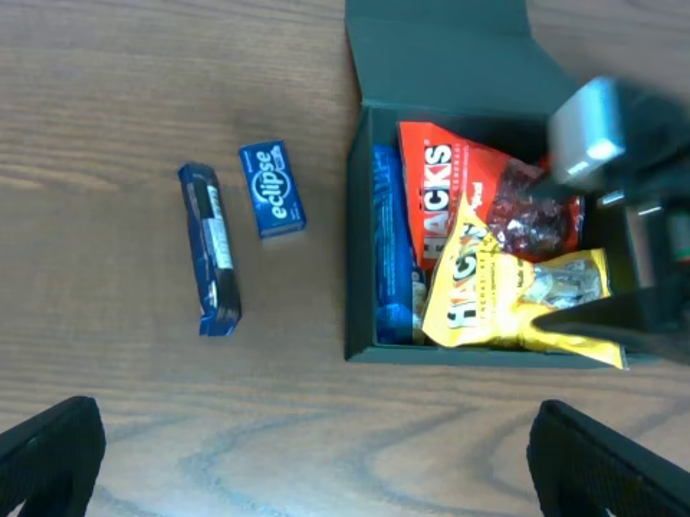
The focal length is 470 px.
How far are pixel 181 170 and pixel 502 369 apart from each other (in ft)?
1.00

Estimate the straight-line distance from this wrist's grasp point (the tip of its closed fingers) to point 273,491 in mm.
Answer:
270

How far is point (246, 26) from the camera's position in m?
0.45

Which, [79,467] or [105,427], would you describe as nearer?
[79,467]

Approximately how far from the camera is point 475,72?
0.41 meters

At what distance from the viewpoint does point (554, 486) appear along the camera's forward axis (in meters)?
0.09

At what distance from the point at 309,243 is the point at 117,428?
7.93 inches

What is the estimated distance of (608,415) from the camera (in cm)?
38.8

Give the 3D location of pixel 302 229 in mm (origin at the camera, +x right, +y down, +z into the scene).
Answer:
(-37, -25, 394)

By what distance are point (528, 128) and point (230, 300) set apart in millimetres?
267

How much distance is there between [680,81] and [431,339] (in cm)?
44.5

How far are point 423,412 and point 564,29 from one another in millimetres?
440

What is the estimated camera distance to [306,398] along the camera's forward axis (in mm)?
351

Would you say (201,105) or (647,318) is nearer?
(647,318)

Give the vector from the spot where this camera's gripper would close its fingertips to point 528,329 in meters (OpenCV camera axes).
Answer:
(0.131, 0.014, 0.230)

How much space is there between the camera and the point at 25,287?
33.9 centimetres

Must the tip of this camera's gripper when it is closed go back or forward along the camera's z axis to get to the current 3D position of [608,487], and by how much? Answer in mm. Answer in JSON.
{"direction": "back", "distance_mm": 21}

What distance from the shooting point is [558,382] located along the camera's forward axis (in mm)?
390

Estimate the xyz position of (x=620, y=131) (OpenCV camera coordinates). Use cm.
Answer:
(11.9, -5.5, 21.0)

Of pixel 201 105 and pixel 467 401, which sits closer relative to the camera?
pixel 467 401

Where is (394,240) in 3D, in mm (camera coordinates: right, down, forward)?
(36, -14, 356)

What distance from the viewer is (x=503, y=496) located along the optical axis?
354 mm

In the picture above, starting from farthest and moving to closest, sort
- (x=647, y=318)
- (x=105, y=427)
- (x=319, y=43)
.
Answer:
(x=319, y=43)
(x=105, y=427)
(x=647, y=318)

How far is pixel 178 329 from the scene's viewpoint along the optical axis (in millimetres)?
350

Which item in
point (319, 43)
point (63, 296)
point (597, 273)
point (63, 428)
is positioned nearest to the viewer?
point (63, 428)

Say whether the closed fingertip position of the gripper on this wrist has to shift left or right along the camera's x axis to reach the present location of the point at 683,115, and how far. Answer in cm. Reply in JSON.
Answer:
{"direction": "right", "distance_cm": 15.8}

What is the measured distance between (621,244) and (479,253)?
0.13 m
